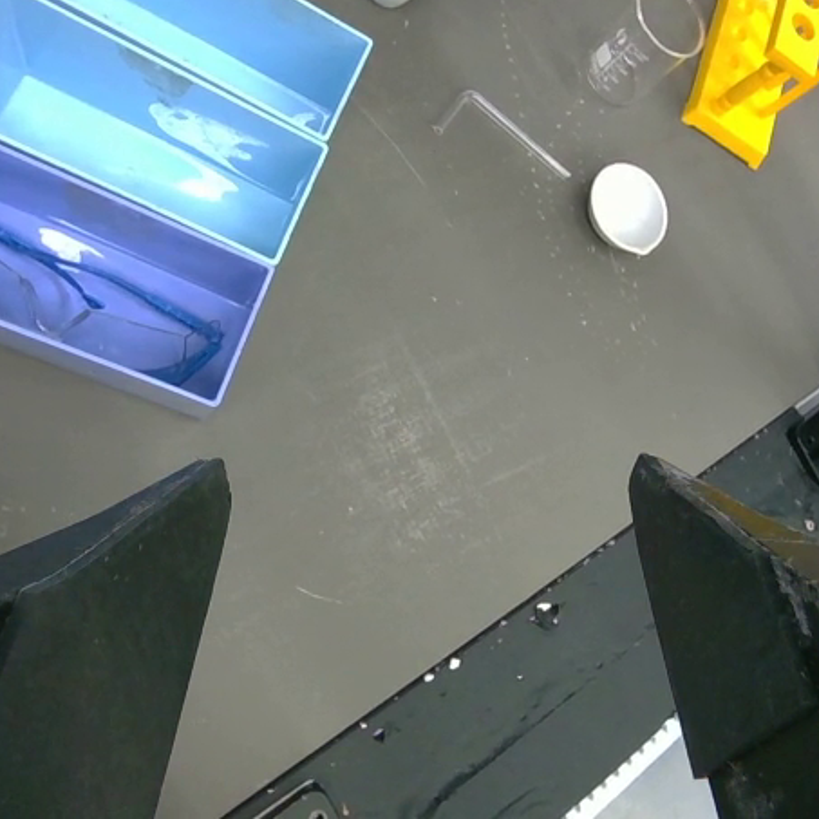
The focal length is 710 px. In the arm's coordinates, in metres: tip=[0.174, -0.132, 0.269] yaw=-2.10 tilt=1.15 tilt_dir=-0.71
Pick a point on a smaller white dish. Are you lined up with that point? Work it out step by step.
Smaller white dish: pixel (626, 203)
Where the gripper would land if it went straight down: (259, 531)
Gap right in the image ≈ 0.242 m
Gap up in the image ≈ 0.232 m
Image right, in the arm's axes = (cos(yaw), sin(yaw)) = (cos(-2.10), sin(-2.10)) = (-0.505, -0.863)
Image up, in the arm's axes = (-sin(yaw), cos(yaw)) = (0.863, -0.505)
Move = gap right * image right + gap up * image up = 0.242 * (-0.505, -0.863) + 0.232 * (0.863, -0.505) = (0.078, -0.326) m
New position = tip + move = (0.174, -0.132) + (0.078, -0.326) = (0.252, -0.458) m
Length of the move = sqrt(0.078^2 + (-0.326)^2) = 0.335 m
Lined up (within 0.02 m)? 0.335 >= 0.02, so no
